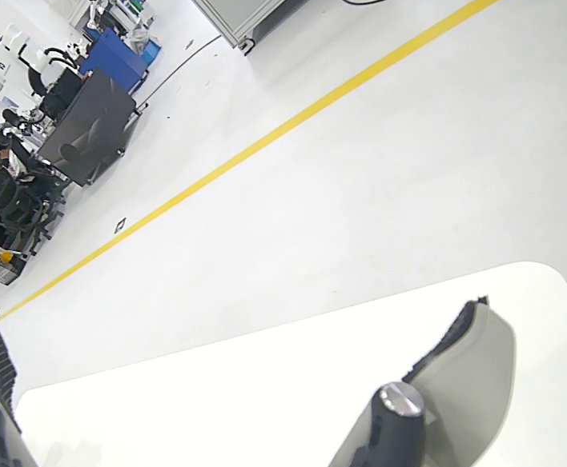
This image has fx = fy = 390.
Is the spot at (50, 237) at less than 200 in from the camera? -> yes
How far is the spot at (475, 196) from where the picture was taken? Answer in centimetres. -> 112.7 cm
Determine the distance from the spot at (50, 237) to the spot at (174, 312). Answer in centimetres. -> 259.7 cm
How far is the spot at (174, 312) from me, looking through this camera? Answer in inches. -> 63.7 in
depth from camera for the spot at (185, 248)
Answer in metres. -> 1.886 m
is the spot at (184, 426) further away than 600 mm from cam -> no
